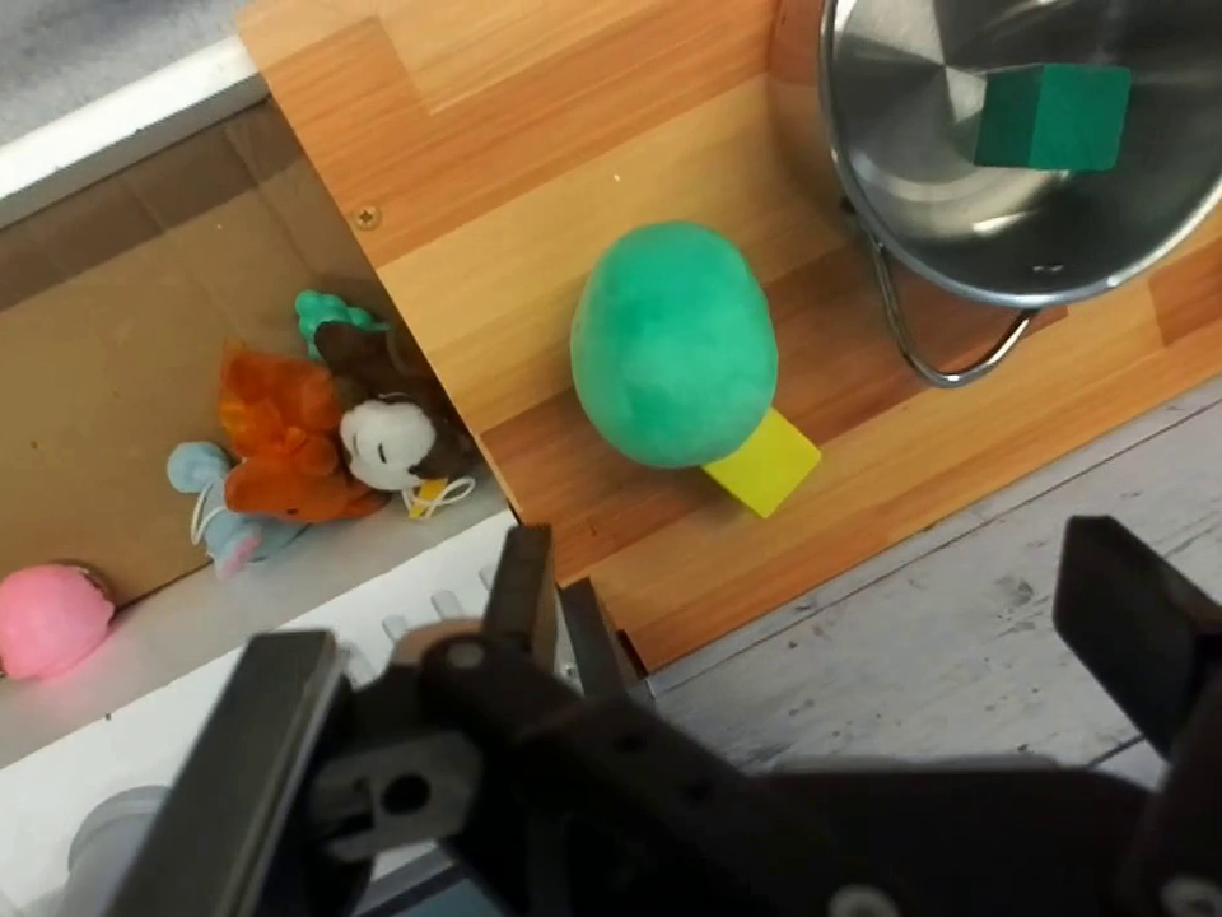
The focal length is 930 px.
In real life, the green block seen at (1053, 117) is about 3.9 cm long.
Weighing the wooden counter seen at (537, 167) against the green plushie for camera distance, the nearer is the green plushie.
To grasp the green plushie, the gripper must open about 5.7 cm.
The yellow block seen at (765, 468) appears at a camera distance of 29.0 cm.
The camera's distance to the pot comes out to 25.4 cm.
